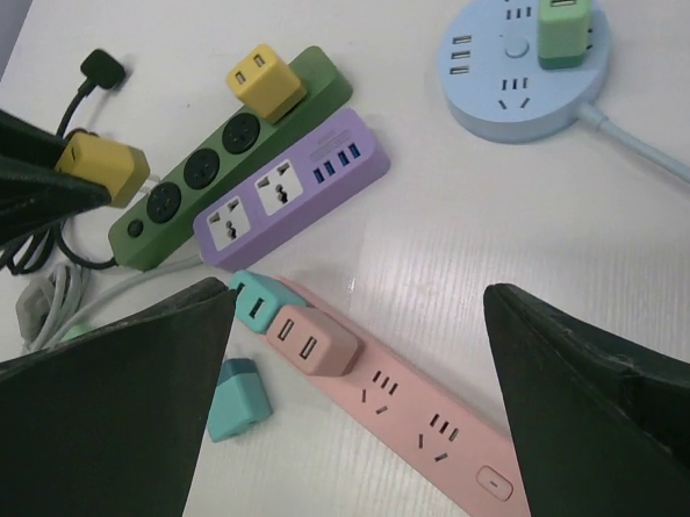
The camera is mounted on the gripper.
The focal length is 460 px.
Prompt: Would panning the wrist camera slightly left bring the pink power strip nearer the image centre?
Response: No

Prompt: Which side of centre would the pink power strip appear on in a copy of this photo wrongly mirrored left-to-right twice, right or left?
Response: Right

Prompt: If I widen the canvas only on the side opposite where the yellow plug at [264, 81] lies relative to the gripper, do I extend the right or left edge?
Response: Right

Prompt: When handing tools across in bottom-to-top image order, which of the pink power strip or the teal plug at [264, 295] passes over last?
Response: The teal plug

